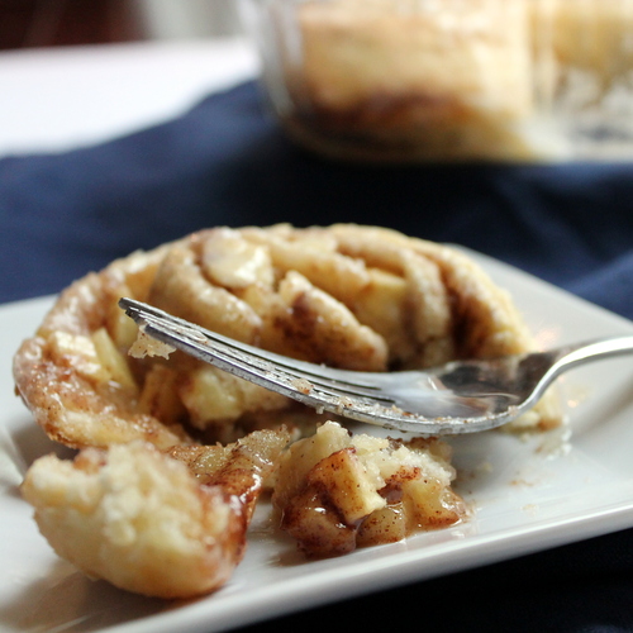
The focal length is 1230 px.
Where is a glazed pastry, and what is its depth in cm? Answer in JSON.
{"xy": [238, 422], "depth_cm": 23.0}
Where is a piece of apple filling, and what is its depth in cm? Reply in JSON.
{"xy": [363, 490], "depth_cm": 18.9}
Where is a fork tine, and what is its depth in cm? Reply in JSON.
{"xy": [243, 353], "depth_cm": 20.4}
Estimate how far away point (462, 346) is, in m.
0.246
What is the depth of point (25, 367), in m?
0.224
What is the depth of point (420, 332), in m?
0.242
